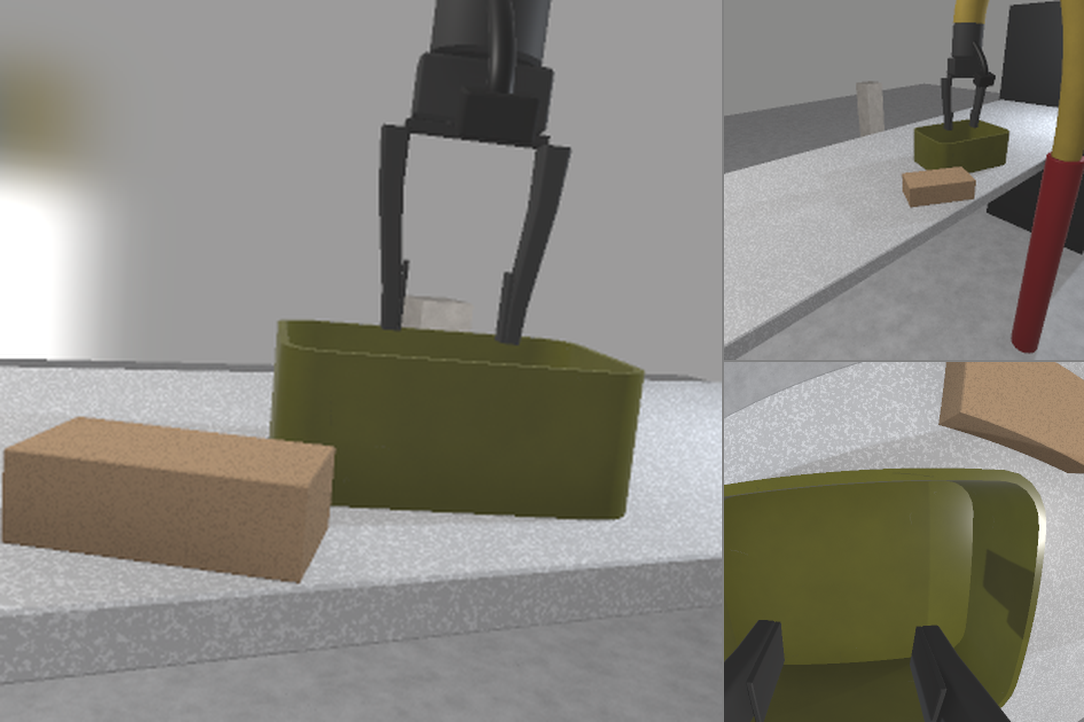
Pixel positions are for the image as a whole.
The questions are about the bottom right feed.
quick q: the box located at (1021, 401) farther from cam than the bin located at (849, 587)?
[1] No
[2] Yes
1

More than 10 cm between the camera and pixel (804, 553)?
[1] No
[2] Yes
2

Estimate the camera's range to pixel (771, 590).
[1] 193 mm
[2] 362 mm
1

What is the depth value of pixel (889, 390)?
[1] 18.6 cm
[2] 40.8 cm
1

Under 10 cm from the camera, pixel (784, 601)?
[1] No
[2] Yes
1

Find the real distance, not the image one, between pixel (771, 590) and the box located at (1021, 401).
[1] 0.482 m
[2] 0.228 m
2

